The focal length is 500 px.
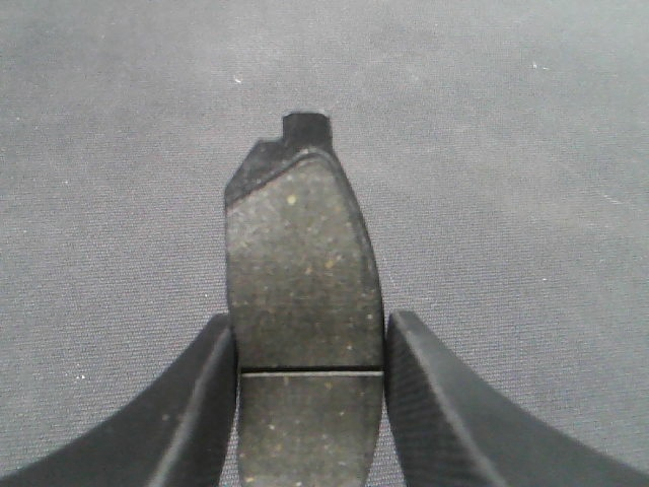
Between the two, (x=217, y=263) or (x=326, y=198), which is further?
(x=217, y=263)

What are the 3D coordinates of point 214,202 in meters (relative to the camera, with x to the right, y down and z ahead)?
(-0.069, -0.013, 0.354)

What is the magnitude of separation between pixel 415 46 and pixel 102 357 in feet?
1.183

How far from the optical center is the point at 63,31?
428mm

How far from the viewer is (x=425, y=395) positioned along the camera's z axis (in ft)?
0.284

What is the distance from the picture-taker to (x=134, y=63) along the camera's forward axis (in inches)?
16.39

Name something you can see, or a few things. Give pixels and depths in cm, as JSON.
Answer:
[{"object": "rough dark conveyor", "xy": [508, 152], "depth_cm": 40.1}]

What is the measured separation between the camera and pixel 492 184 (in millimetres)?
383

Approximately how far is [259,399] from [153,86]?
371mm

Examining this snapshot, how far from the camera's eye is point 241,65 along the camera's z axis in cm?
42.6

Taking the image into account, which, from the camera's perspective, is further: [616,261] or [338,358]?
[616,261]

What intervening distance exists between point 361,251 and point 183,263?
24.0 cm

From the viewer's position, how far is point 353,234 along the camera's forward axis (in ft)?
0.356

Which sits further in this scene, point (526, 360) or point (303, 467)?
point (526, 360)

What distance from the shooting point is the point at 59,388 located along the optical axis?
0.924 feet

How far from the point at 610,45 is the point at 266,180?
1.657 ft

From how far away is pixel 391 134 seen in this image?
1.308 ft

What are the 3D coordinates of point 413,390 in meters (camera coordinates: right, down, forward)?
(0.019, 0.032, 0.094)
